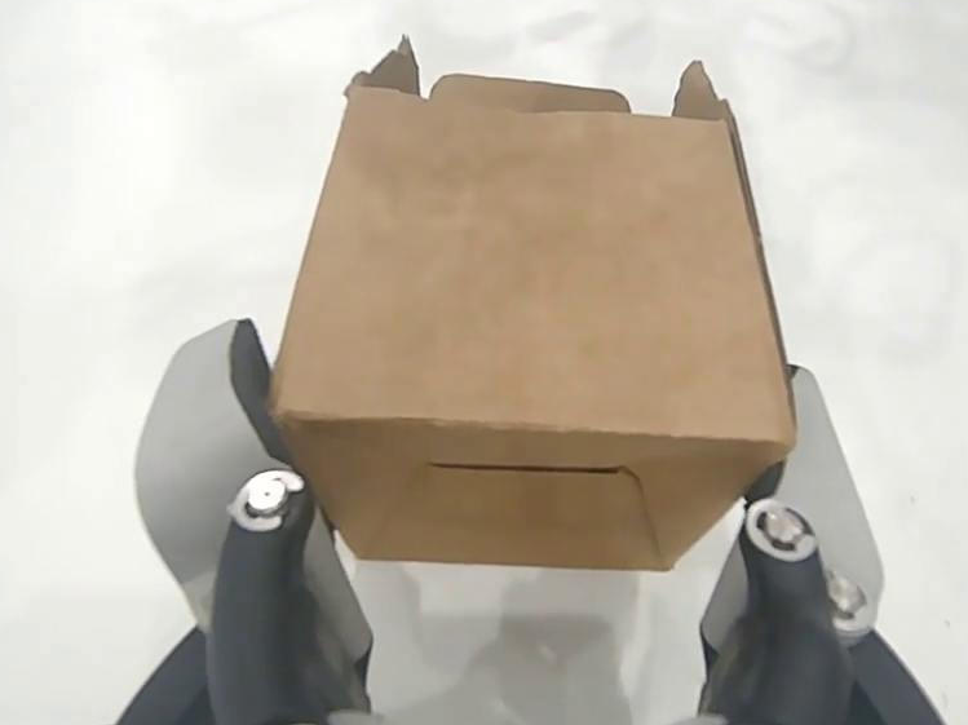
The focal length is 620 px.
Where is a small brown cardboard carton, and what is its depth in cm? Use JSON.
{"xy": [530, 281], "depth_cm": 9.9}
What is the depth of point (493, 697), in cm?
14.0
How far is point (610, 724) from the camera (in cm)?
13.9
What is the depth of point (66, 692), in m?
0.134
